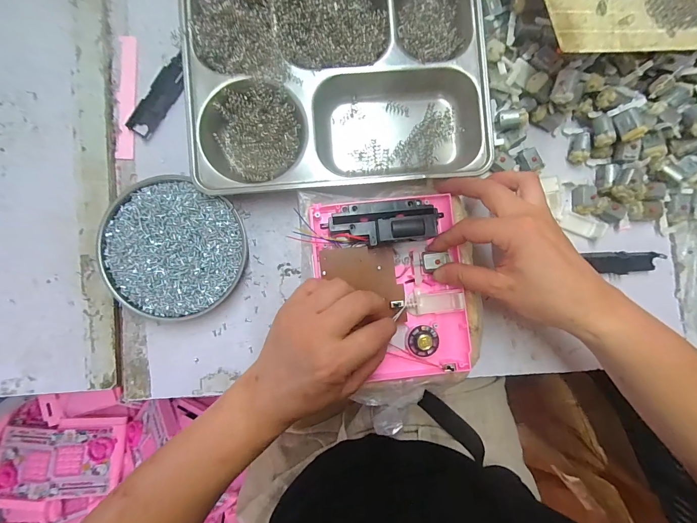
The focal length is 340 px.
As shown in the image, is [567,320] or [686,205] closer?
[567,320]

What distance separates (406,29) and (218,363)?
379 millimetres

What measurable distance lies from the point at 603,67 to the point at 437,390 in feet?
1.242

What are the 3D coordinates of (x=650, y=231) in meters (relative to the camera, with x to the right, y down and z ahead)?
(0.316, -0.031, 0.356)

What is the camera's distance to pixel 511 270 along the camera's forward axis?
257 mm

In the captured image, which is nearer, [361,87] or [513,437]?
[361,87]

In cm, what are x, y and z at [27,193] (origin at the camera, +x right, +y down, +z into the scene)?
(-31.4, -6.7, 33.1)

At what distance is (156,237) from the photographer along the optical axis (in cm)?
32.2

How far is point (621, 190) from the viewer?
326 mm

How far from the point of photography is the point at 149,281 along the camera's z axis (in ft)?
1.033

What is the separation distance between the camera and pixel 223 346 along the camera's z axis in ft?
1.127

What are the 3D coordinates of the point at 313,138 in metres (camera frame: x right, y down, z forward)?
(-0.033, -0.117, 0.322)

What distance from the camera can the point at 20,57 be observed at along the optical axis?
1.097 ft

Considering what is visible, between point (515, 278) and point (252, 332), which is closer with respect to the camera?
point (515, 278)

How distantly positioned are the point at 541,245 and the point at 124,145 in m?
0.392

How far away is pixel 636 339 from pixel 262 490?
41.9cm

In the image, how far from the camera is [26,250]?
1.091ft

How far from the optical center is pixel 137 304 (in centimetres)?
31.8

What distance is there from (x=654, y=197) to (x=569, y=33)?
0.626 ft

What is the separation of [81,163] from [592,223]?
514 millimetres

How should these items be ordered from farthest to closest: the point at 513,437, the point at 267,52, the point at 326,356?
the point at 513,437, the point at 267,52, the point at 326,356

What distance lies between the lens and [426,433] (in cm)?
38.8

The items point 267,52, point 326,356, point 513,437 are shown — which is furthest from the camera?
point 513,437
